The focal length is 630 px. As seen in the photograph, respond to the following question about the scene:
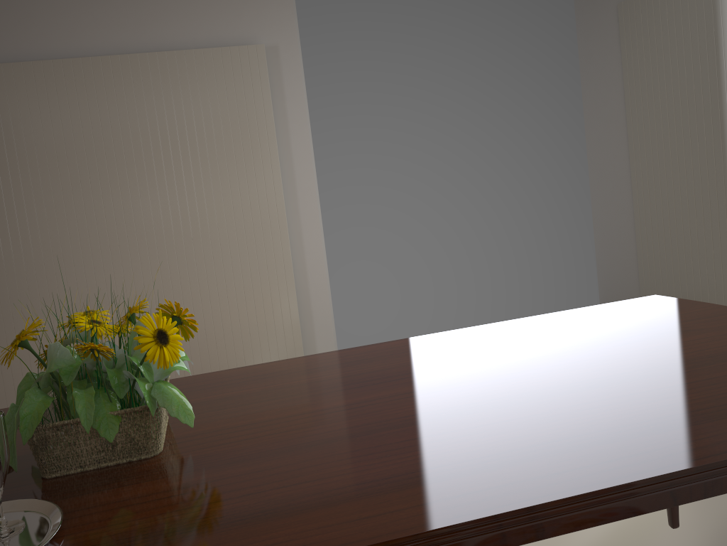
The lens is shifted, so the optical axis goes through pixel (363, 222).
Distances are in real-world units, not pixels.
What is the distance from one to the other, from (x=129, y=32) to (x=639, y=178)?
3099mm

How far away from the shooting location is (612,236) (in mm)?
4102

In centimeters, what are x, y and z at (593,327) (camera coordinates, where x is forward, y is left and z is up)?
(134, -49, -22)

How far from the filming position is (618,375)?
1054 mm

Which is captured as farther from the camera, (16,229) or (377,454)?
(16,229)

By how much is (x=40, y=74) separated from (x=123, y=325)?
2.99 m

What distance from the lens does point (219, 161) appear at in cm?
368

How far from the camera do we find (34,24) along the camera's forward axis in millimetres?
3496

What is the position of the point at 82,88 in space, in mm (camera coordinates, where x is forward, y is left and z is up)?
(3500, 1570, 747)

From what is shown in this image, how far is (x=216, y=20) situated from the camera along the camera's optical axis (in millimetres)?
3695

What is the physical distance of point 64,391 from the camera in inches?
38.9

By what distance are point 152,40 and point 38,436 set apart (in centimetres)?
315

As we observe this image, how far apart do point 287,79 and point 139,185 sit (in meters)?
1.07

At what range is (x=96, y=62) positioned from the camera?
11.5 feet

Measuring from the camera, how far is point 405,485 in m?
0.77

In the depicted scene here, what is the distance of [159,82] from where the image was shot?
11.8 ft

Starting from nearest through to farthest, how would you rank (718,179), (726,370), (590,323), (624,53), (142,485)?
(142,485)
(726,370)
(590,323)
(718,179)
(624,53)

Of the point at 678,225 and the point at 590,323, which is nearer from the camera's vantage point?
the point at 590,323

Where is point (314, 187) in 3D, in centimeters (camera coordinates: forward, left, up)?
(388, 30, 22)

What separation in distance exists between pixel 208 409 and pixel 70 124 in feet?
9.44

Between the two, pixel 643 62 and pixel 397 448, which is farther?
pixel 643 62

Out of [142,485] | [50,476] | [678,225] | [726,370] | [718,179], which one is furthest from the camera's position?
[678,225]

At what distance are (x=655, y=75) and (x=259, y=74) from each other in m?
2.24
